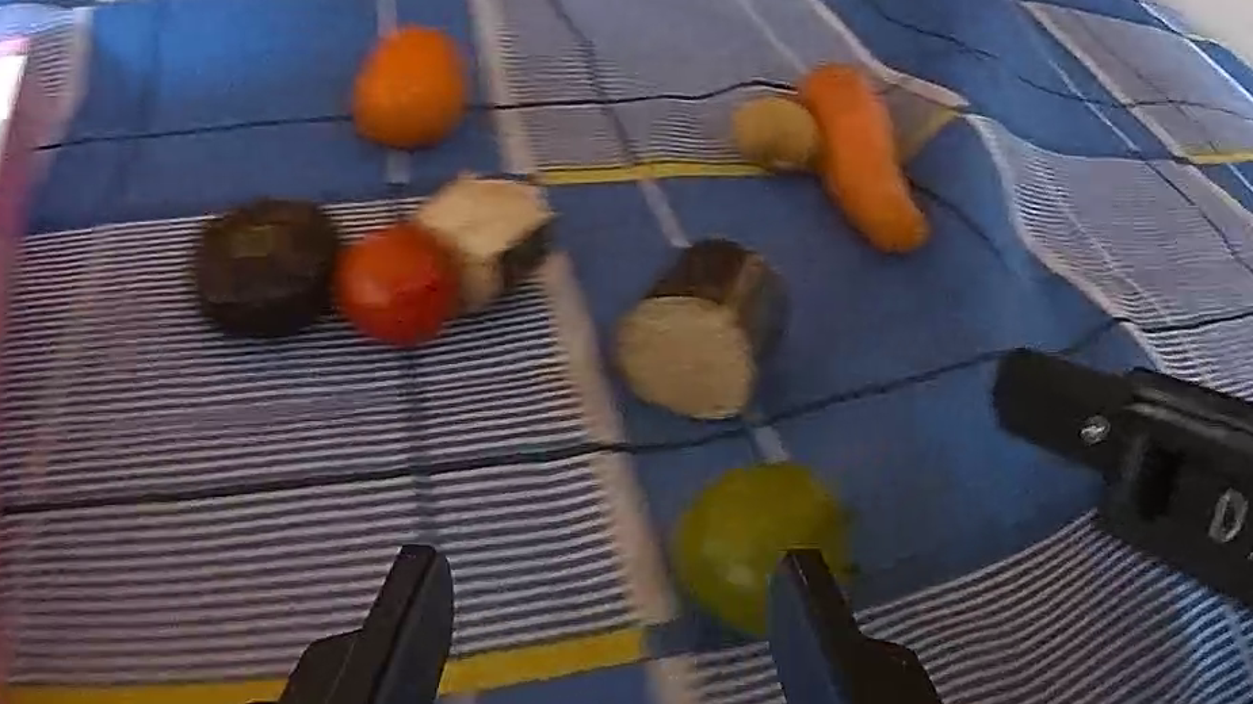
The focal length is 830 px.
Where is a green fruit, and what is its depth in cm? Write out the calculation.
Pixel: (745, 519)
Edges: (685, 591), (832, 496)
Size in pixels = sqrt((832 - 685)**2 + (591 - 496)**2) = 175 px
Physical size ~ 3.2 cm
Depth = focal length * physical size / size in pixels = 830 * 3.2 / 175 = 15.2 cm
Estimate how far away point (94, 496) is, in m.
0.16
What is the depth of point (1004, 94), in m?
0.31
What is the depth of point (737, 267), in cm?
18.4
